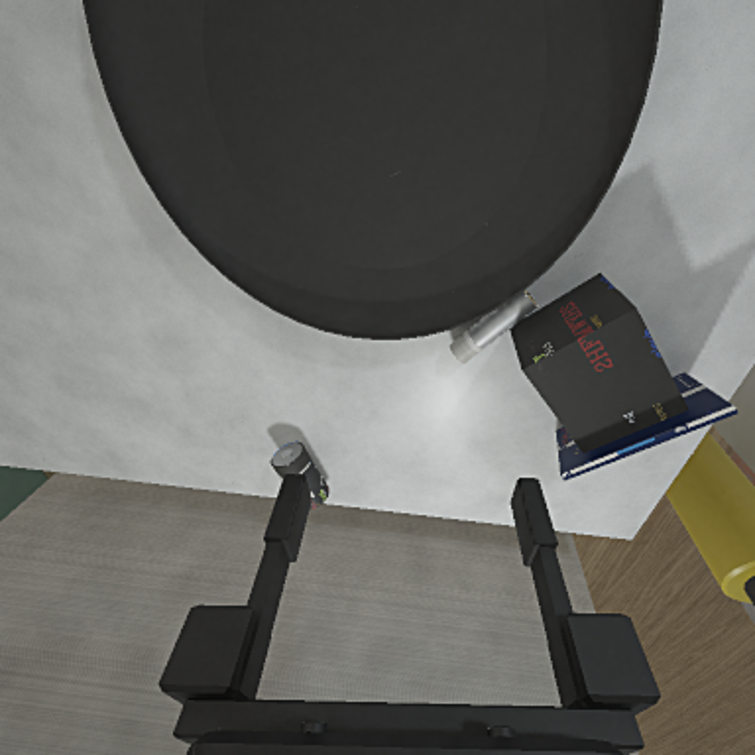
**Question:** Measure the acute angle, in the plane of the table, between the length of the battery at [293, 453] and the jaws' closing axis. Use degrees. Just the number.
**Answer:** 73

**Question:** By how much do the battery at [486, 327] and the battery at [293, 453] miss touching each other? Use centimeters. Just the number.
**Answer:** 17

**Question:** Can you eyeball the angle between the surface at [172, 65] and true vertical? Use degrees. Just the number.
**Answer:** 72

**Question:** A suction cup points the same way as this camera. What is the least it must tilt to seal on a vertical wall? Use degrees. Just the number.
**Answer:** 55

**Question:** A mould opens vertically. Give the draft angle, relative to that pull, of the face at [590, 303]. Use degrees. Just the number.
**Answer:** 0

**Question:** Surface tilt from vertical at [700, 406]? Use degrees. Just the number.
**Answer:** 22

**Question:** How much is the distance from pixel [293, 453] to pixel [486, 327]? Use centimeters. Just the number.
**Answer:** 21

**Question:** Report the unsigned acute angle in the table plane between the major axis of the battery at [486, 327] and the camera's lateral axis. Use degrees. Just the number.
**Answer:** 49

